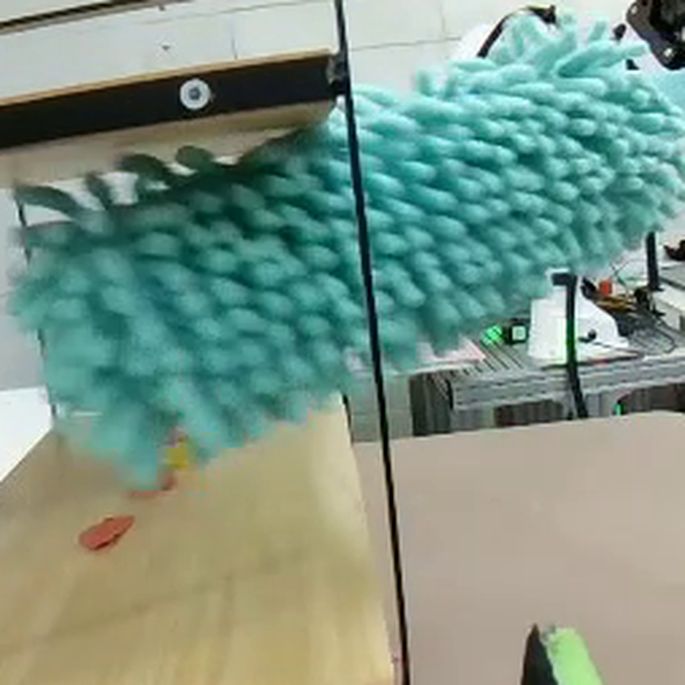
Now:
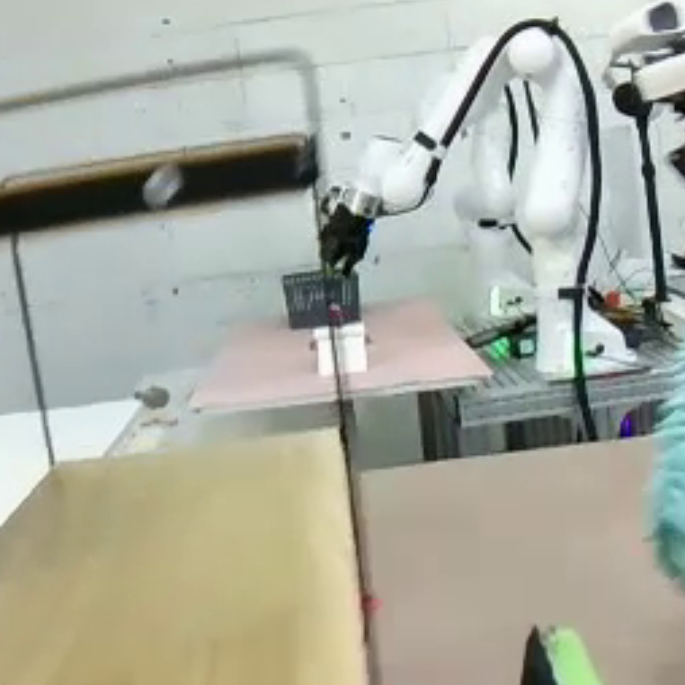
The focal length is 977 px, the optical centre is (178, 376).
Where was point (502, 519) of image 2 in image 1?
[500, 488]
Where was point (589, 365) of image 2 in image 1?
[581, 351]
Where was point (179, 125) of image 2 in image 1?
hidden
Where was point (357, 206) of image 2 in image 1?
hidden
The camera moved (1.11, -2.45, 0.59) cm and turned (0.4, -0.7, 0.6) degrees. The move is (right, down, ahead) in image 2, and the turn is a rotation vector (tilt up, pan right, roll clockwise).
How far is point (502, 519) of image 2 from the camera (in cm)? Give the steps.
Match in image 1: (500, 488)
Lens distortion: too large to triangulate
Depth ≈ 86.6 cm
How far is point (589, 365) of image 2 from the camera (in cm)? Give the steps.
Match in image 1: (581, 351)
Lens distortion: too large to triangulate
Depth ≈ 188.0 cm
